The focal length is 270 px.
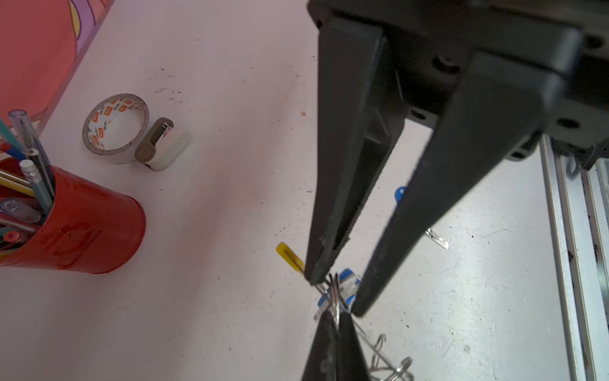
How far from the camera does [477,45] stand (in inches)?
2.24

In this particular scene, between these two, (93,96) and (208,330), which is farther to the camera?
(93,96)

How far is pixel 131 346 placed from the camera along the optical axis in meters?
0.331

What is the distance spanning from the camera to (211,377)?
0.308 m

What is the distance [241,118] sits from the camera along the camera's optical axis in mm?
400

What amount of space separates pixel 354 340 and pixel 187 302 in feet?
0.997

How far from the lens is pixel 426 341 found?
28.3 cm

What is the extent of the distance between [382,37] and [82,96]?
0.540m

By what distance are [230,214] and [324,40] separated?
0.307m

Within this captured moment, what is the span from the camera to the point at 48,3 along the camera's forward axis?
18.12 inches

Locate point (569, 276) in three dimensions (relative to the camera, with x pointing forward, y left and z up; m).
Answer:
(0.277, -0.298, -0.090)

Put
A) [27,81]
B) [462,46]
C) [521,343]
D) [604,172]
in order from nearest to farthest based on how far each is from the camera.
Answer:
[462,46] → [521,343] → [604,172] → [27,81]

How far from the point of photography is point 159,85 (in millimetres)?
441

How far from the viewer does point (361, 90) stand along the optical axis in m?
0.073

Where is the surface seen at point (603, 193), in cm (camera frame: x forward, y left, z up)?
(29.2, -36.7, -0.4)

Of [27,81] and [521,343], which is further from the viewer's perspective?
[27,81]

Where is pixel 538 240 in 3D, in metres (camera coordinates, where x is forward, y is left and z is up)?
(0.292, -0.276, -0.054)

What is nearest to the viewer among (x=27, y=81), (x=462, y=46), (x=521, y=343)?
(x=462, y=46)

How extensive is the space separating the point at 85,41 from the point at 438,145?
65.3 centimetres

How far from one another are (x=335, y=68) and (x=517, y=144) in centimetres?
5.0

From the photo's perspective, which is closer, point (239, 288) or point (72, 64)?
point (239, 288)

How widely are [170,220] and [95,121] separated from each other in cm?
18.1

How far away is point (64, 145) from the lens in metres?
0.432
